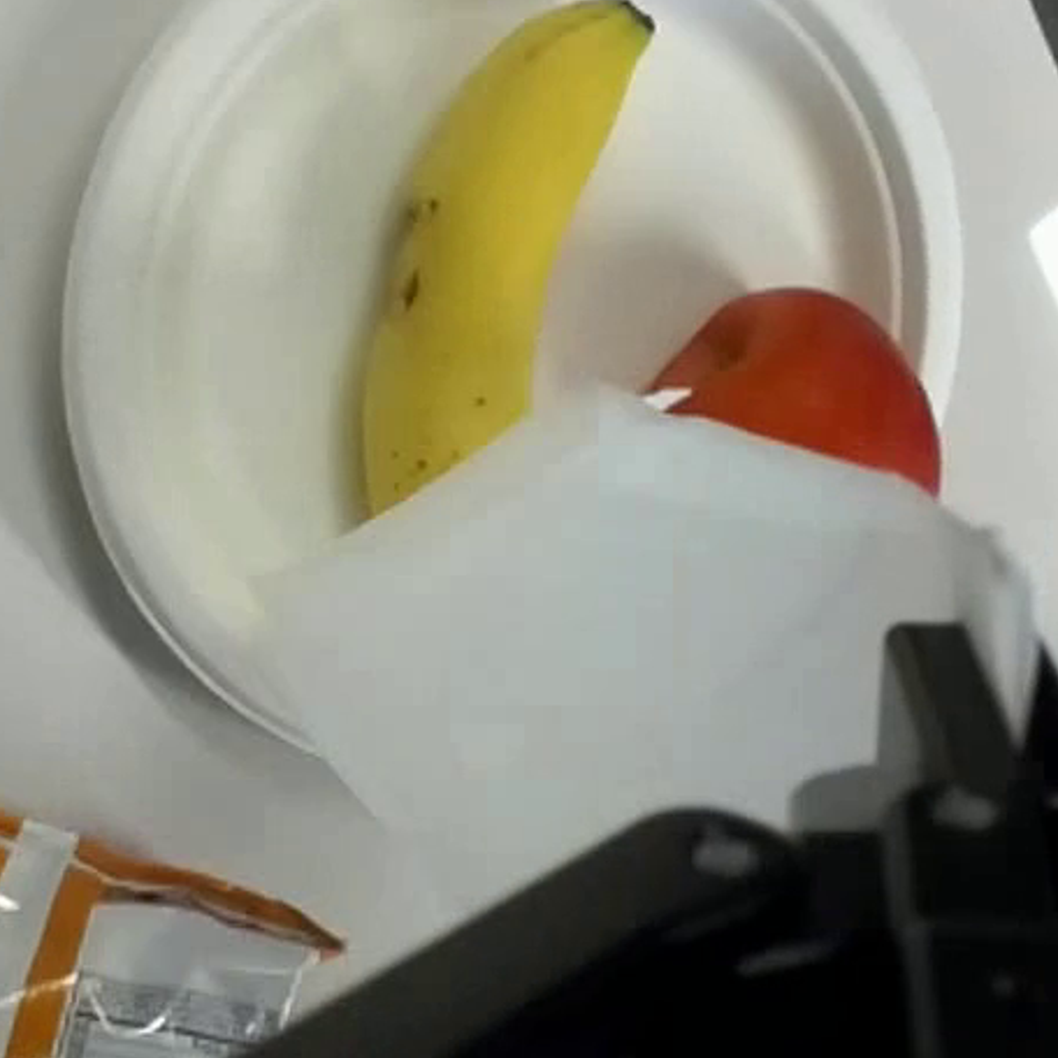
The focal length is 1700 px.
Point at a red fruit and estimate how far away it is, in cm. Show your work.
Location: (810, 379)
Edge pixels: (692, 335), (927, 408)
Size in the image = sqrt((927 - 692)^2 + (408 - 335)^2) = 246 px
Physical size: about 5.9 cm
Depth = focal length * physical size / size in the image = 1700 * 5.9 / 246 = 40.8 cm
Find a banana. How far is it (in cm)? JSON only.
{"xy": [495, 237], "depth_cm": 37.5}
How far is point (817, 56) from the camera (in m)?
0.411
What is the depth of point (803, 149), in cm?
42.9
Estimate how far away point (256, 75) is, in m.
0.366
